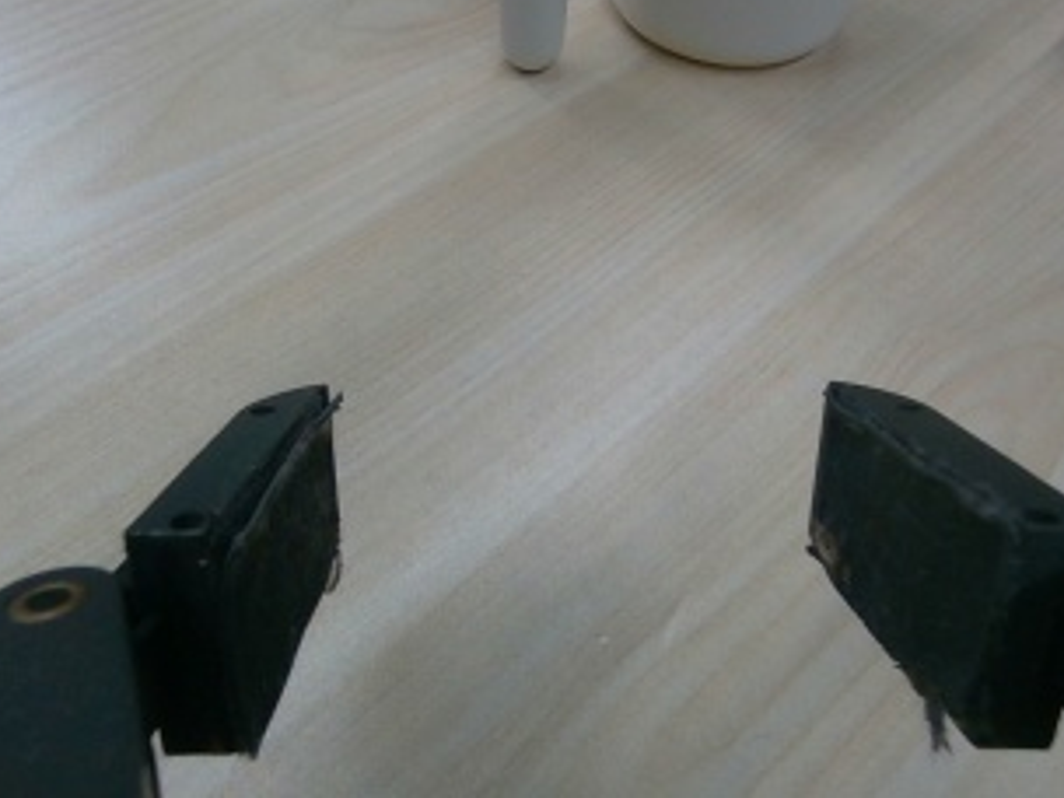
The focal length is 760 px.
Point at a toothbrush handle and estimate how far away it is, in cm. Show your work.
Location: (530, 36)
Opposite edges: (502, 15), (565, 15)
Apparent size = 565 − 502 = 63 px
True size ≈ 1.6 cm
Depth = focal length × true size / apparent size = 760 × 1.6 / 63 = 19.3 cm
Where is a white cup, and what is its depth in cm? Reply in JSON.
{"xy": [736, 12], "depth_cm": 19.6}
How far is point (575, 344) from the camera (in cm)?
16.2
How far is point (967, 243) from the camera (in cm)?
18.0
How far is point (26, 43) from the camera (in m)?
0.213
